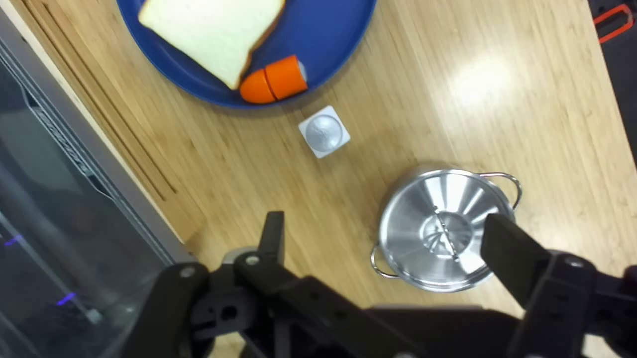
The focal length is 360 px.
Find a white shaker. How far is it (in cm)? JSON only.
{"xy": [323, 133], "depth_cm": 31.4}
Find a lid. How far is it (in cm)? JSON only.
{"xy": [408, 233], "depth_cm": 33.8}
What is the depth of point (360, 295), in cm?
42.5
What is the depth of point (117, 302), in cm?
36.2
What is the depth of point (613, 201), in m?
0.37
